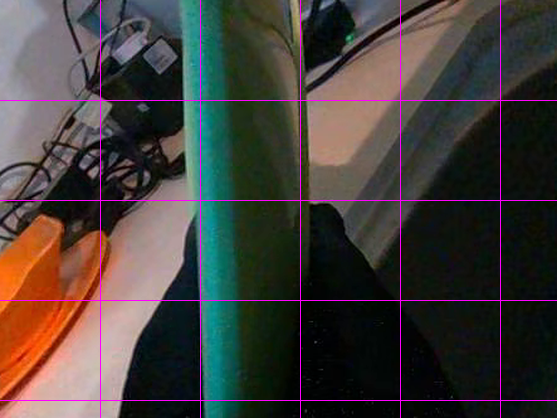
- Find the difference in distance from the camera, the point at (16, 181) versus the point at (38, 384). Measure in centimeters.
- Approximately 36.5 centimetres.
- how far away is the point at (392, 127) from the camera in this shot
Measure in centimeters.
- Approximately 32.5 centimetres.
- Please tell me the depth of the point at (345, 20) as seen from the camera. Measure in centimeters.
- Approximately 47.1 centimetres.
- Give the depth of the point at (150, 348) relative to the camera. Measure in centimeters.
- Approximately 6.7 centimetres.
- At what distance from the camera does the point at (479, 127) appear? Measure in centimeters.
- Approximately 28.0 centimetres.
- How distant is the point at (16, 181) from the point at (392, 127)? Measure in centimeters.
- Approximately 63.6 centimetres.
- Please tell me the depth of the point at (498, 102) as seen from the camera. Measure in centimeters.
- Approximately 28.0 centimetres.
